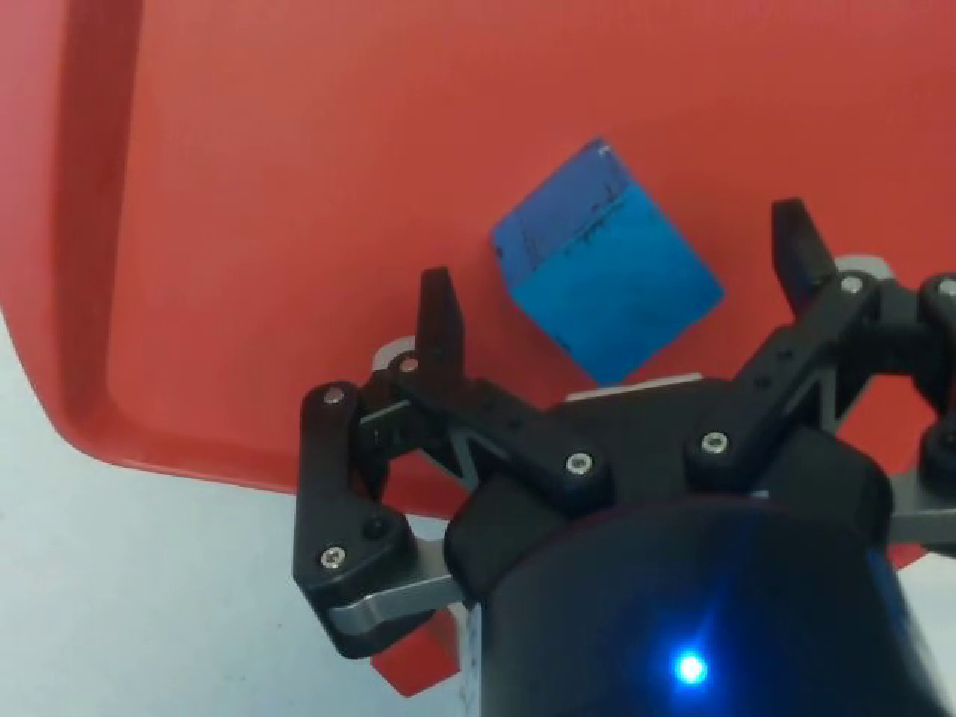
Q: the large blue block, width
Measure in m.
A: 0.049
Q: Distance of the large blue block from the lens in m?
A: 0.266
